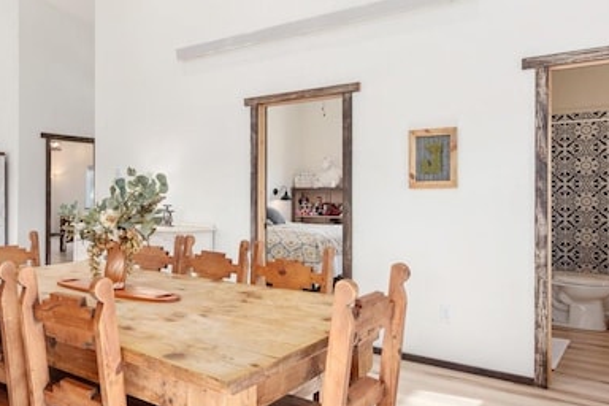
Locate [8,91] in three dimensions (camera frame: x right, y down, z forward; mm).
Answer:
(-4086, -1542, 6947)

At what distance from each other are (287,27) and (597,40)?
2.19m

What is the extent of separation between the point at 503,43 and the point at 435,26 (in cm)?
48

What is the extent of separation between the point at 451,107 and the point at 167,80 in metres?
2.86

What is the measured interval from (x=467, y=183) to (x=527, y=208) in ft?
1.34

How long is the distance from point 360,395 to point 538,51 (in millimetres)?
2737

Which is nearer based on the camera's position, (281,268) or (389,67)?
(281,268)

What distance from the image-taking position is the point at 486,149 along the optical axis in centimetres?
363

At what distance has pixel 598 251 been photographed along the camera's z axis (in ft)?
18.6

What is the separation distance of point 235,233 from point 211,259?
1.97m

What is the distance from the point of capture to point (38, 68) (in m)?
7.12

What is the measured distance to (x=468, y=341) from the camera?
3718 millimetres

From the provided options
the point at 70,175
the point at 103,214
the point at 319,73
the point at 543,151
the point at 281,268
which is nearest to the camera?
the point at 103,214

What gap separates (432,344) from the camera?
386cm

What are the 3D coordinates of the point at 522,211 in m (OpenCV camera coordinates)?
(1.39, 0.06, 3.52)

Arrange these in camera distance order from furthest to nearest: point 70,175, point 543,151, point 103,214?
point 70,175, point 543,151, point 103,214

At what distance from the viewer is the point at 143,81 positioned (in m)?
5.39

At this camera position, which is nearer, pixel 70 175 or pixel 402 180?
pixel 402 180

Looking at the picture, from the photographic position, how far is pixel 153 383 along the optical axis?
4.86 ft

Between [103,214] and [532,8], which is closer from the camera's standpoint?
[103,214]

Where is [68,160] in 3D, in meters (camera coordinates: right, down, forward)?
(-5.26, -0.93, 11.35)

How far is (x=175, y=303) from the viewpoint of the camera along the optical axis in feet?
6.89

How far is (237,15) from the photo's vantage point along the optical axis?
4710 millimetres
